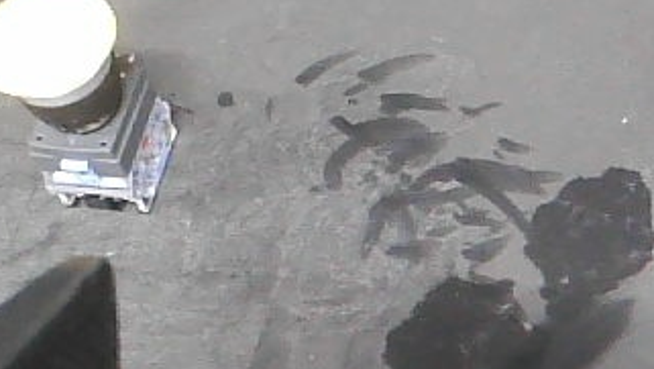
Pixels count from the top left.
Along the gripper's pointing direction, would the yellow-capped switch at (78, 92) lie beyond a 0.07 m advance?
yes

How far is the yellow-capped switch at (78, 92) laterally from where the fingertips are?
0.102 m left

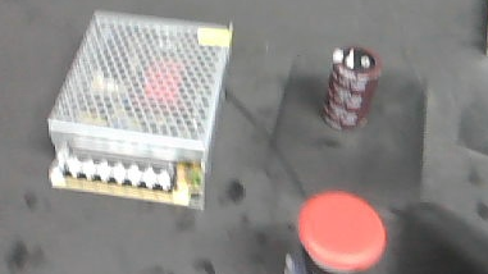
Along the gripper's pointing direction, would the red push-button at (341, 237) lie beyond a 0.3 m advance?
no

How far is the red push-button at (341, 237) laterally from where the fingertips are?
0.074 m right

